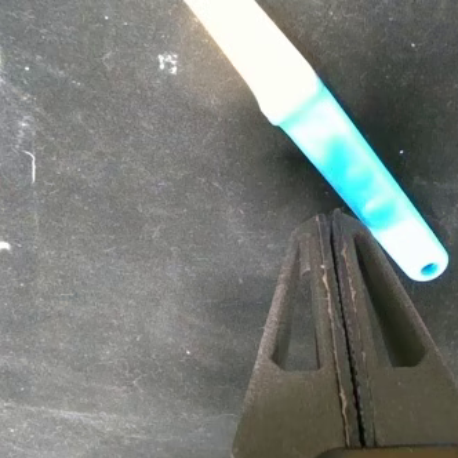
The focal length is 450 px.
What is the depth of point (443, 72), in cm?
10.8
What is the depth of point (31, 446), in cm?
17.5
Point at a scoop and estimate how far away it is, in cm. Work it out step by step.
Position in the image: (333, 131)
Edge pixels: (298, 148), (345, 112)
Size in the image = sqrt((345 - 298)**2 + (148 - 112)**2) = 59 px
Physical size ~ 1.4 cm
Distance from the camera = focal length * physical size / size in the image = 450 * 1.4 / 59 = 10.7 cm
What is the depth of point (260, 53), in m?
0.10
